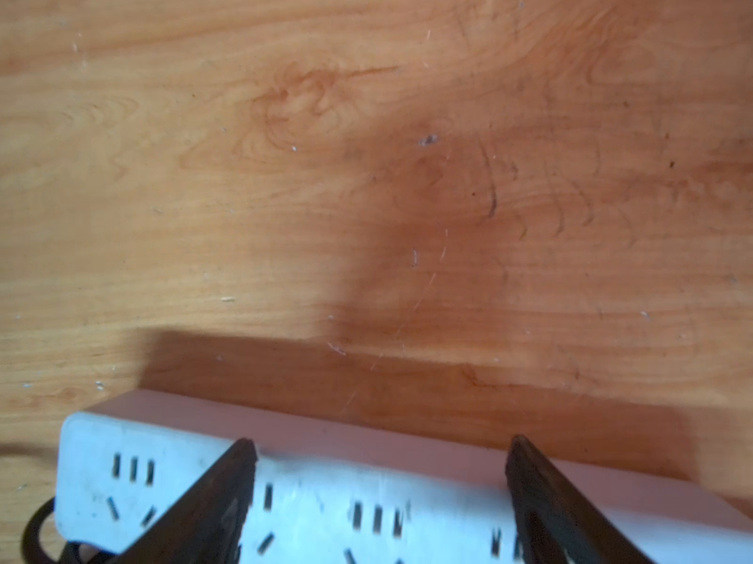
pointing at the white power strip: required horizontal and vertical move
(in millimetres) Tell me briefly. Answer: You'd go 6mm to the left and 12mm down.
